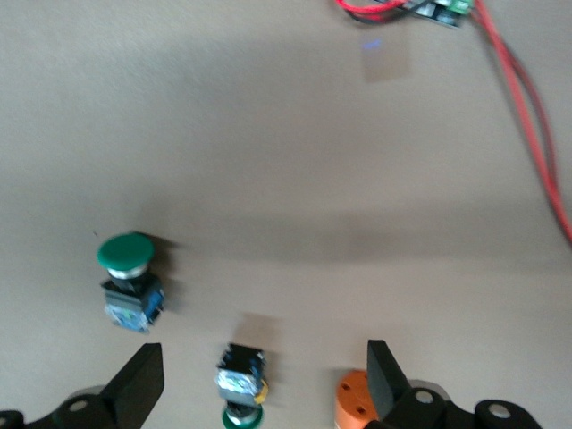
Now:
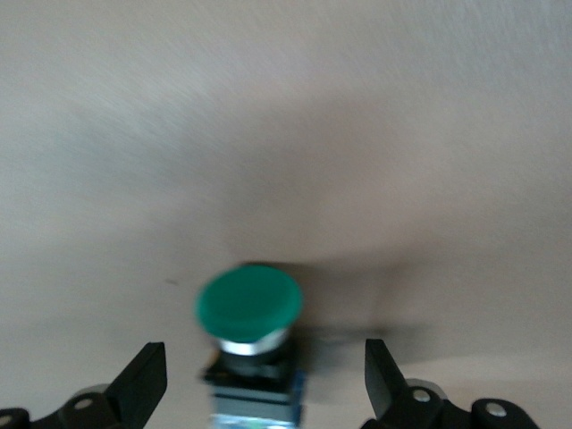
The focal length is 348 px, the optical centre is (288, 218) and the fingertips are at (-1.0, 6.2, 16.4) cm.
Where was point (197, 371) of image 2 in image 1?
[100, 281]
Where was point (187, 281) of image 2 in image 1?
[103, 235]
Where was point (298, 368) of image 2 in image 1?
[151, 289]
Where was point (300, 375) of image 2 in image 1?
[153, 293]
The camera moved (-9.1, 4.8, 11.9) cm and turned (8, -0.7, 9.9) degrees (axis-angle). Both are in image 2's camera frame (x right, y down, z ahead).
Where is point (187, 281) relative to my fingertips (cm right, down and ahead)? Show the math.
Match in image 1: (103, 235)
Lens distortion: small
With the camera's turn undone = (103, 235) rotated by (-8, 0.7, -9.9) degrees = (114, 316)
Disparity in x = 114 - 187 = -73 px
Pixels from centre = 114 - 288 = -174 px
Depth = (focal length * move right - pixels from centre * move ahead) / disparity = (348 * (-9.1) - (-174) * 11.9) / (-73) = (-3166.8 - (-2070.6)) / (-73) = -1096.2 / (-73) = 15.0 cm
Right of the camera = (x - centre x) * depth / focal length = (187 - 288) * 15.0 / 348 = -4.4 cm
Down from the camera = (y - centre y) * depth / focal length = (281 - 218) * 15.0 / 348 = 2.7 cm
Offset = (right, down, depth) - fingertips = (-4.4, 2.7, 15.0) - (-1.0, 6.2, 16.4) = (-3.4, -3.5, -1.4) cm
Between the fingers? no
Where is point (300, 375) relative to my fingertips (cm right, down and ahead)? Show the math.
Match in image 1: (153, 293)
Lens distortion: small
With the camera's turn undone = (153, 293) rotated by (-8, 0.7, -9.9) degrees = (172, 368)
Disparity in x = 172 - 300 = -128 px
Pixels from centre = 172 - 288 = -116 px
Depth = (focal length * move right - pixels from centre * move ahead) / disparity = (348 * (-9.1) - (-116) * 11.9) / (-128) = (-3166.8 - (-1380.4)) / (-128) = -1786.4 / (-128) = 14.0 cm
Right of the camera = (x - centre x) * depth / focal length = (300 - 288) * 14.0 / 348 = 0.5 cm
Down from the camera = (y - centre y) * depth / focal length = (375 - 218) * 14.0 / 348 = 6.3 cm
Offset = (right, down, depth) - fingertips = (0.5, 6.3, 14.0) - (-1.0, 6.2, 16.4) = (1.5, 0.1, -2.4) cm
Between the fingers? yes
